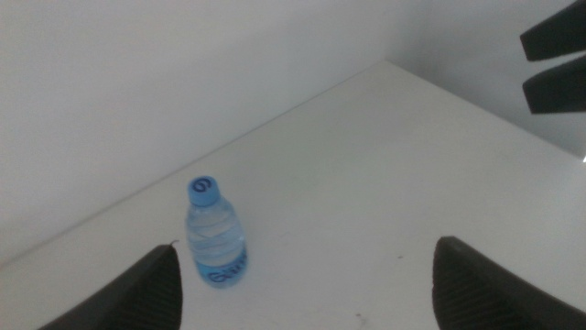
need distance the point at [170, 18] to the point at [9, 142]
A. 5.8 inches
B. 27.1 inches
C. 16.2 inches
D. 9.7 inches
D. 9.7 inches
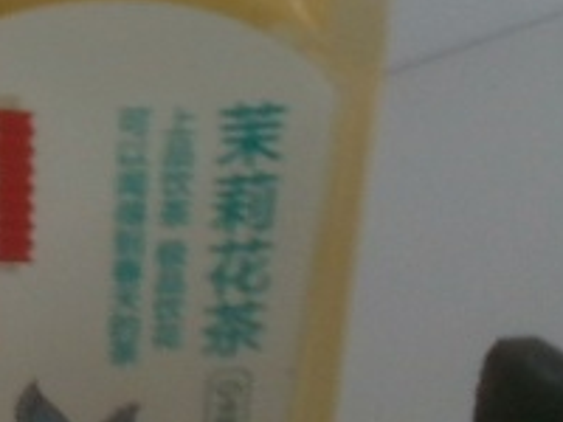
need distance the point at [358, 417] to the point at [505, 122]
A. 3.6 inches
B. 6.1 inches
B. 6.1 inches
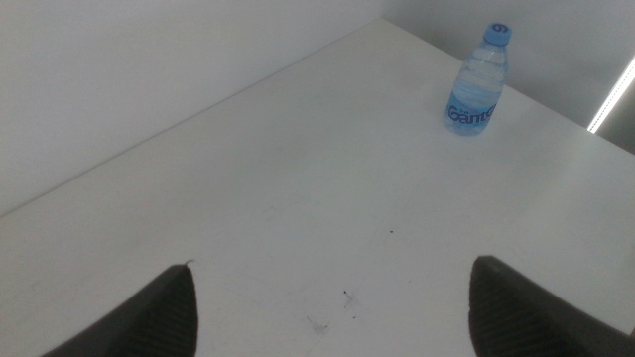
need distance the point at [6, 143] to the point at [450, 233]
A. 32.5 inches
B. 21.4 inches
B. 21.4 inches
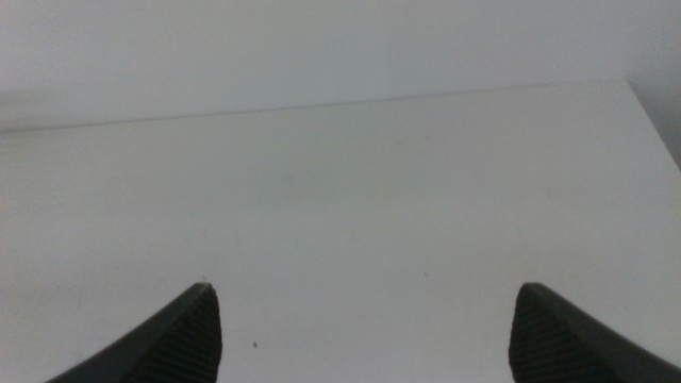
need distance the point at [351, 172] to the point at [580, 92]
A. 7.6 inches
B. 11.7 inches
B. 11.7 inches
